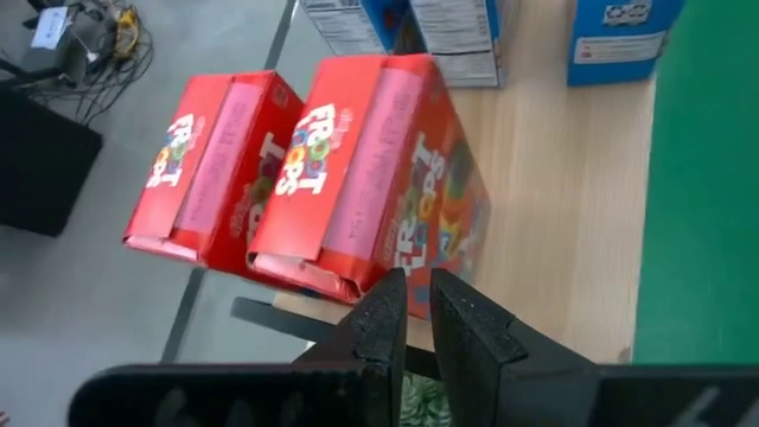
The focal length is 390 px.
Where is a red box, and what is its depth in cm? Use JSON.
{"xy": [211, 177], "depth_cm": 12.5}
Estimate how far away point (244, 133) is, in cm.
12.9
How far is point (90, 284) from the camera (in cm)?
176.2
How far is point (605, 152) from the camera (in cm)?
20.2
